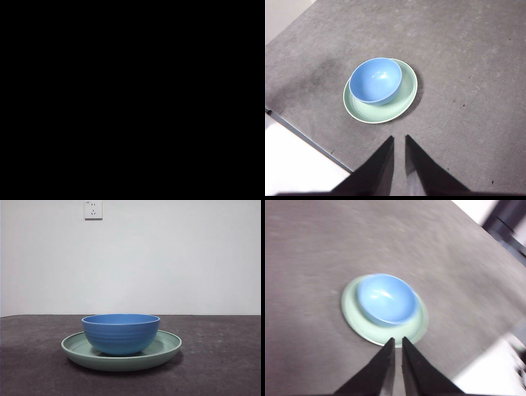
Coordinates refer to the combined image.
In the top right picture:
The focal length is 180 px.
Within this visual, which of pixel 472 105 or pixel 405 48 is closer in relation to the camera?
pixel 472 105

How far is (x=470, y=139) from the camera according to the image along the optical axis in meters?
0.387

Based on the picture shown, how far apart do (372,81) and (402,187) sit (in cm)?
26.8

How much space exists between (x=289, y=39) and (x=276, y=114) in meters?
0.328

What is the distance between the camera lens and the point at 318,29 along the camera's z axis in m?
0.696

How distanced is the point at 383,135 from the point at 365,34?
0.373 metres

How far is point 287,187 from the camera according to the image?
0.413 meters

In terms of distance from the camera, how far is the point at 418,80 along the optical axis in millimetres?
488

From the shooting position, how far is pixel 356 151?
425mm

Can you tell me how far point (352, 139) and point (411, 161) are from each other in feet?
1.229

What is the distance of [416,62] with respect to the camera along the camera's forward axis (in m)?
0.520

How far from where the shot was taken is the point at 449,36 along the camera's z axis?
54.5 centimetres

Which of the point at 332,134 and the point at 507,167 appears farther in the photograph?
the point at 332,134

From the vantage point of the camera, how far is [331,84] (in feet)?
1.791

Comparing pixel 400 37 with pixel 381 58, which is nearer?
pixel 381 58

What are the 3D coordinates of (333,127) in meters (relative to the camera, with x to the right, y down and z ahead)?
(-0.167, 0.077, 0.469)

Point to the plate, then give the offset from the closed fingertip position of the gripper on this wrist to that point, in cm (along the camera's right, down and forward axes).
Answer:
[405, 92], offset (1.7, -4.2, 34.6)

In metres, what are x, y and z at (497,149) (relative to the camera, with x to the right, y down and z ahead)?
(0.196, 0.103, 0.367)
